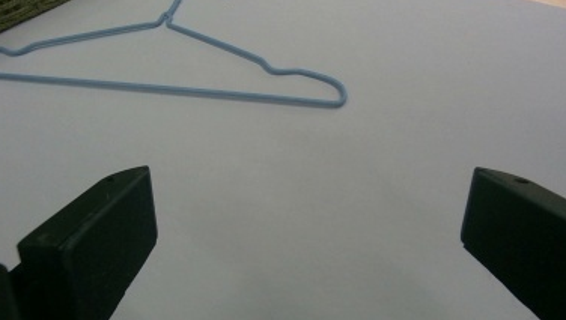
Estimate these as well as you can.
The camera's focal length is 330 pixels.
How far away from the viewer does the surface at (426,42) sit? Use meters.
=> 0.31
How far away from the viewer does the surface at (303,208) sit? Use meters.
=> 0.21
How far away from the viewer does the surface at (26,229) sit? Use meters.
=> 0.21
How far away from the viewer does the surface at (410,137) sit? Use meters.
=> 0.25
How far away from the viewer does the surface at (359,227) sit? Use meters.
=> 0.21
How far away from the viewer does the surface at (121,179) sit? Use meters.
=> 0.08
